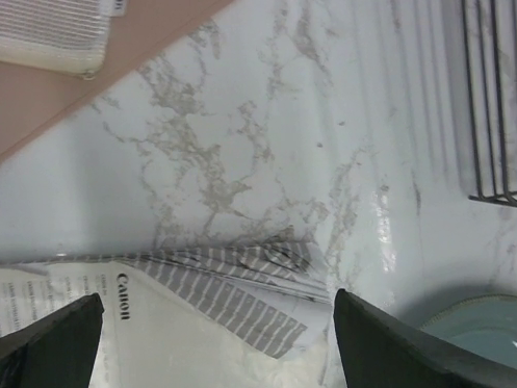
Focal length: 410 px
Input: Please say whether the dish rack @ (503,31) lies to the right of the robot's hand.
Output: Yes.
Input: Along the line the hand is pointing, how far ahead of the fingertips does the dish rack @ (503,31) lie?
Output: Approximately 24.7 cm.
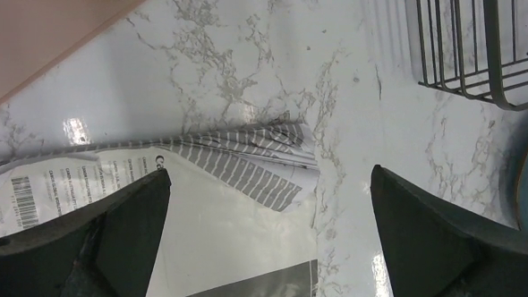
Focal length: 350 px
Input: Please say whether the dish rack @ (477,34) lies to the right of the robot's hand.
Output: Yes.
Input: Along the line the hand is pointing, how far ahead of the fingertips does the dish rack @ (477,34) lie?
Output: Approximately 25.7 cm.
